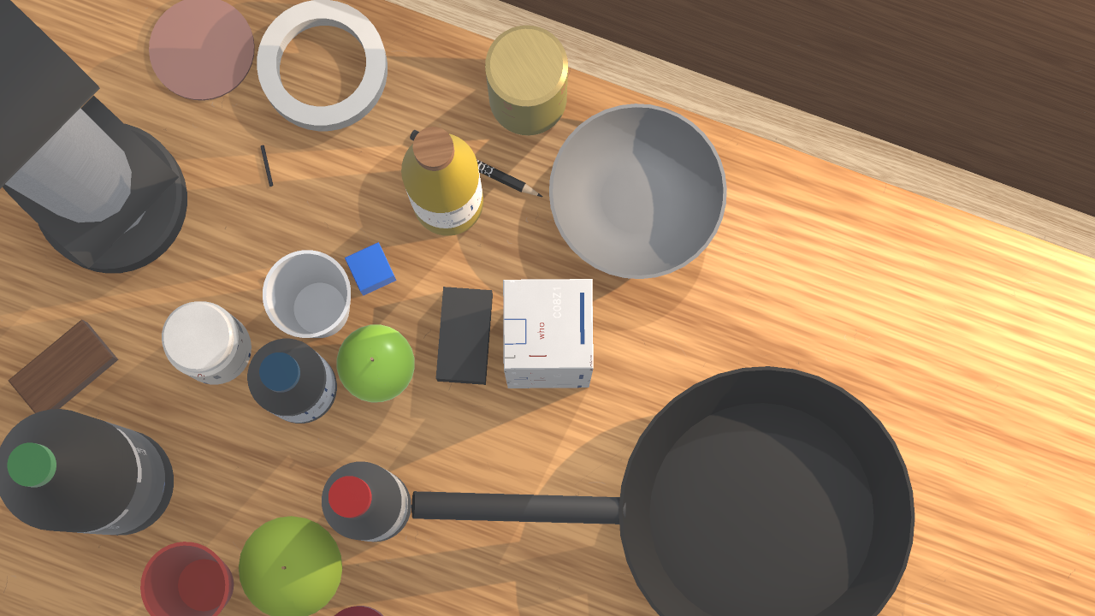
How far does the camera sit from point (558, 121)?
5.816 feet

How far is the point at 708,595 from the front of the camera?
172.6 cm

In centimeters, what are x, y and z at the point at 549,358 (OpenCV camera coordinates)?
(0.2, 3.8, 158.0)

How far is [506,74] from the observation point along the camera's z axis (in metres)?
1.659

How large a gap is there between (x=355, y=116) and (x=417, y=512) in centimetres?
34.2

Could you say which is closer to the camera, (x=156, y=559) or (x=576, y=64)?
(x=156, y=559)

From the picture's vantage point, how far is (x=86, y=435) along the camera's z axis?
1497mm

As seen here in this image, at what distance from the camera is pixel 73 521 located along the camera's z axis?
1500 mm

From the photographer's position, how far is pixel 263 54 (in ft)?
5.779

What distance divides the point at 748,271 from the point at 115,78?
56.2cm

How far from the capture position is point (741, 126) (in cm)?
269.6

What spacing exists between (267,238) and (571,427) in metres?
0.303

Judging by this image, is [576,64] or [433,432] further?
[576,64]

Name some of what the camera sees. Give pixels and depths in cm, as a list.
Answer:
- cube (370,269): 173.2 cm
- pan (745,501): 173.6 cm

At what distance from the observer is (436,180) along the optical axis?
1.592 meters

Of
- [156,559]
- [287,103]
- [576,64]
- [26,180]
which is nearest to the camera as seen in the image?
[26,180]

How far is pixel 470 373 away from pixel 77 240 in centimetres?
33.4

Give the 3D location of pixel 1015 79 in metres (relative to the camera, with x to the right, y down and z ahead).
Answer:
(0.501, -0.245, 2.243)
